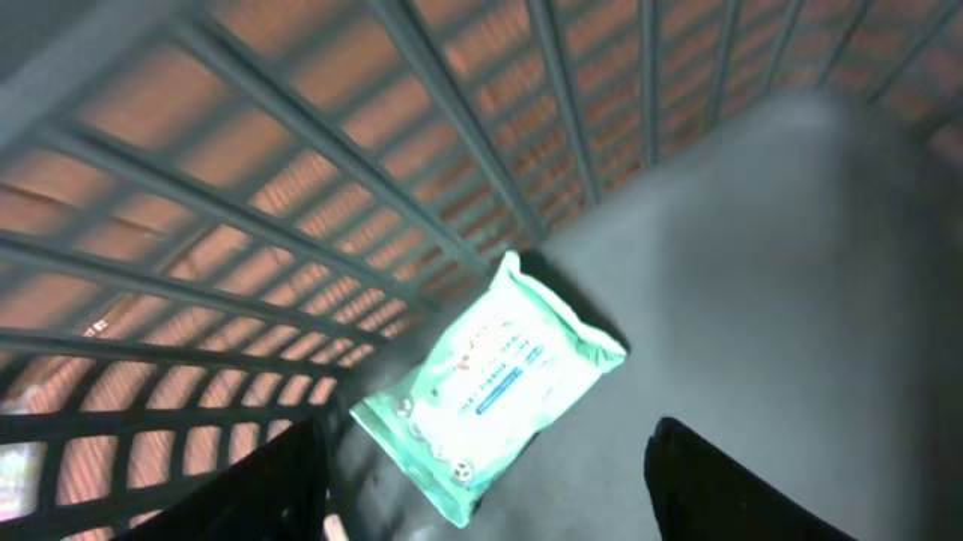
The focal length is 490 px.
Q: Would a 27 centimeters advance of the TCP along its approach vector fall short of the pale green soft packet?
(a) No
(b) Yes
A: (a)
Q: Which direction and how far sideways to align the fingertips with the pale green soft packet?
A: Right 0.3 centimeters.
